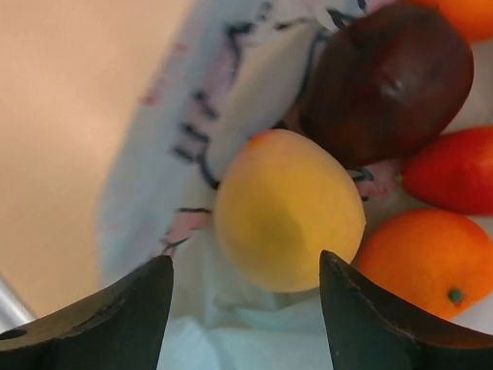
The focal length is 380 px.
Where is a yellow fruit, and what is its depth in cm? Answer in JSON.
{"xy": [286, 212], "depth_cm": 17.2}
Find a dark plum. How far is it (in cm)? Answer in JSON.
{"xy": [392, 75], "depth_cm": 16.6}
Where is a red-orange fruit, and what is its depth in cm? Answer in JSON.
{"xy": [488, 167], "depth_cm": 17.4}
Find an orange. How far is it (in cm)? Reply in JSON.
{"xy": [435, 259], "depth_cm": 18.1}
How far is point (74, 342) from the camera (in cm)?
7.2
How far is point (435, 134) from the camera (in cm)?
18.5
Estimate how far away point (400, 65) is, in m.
0.17
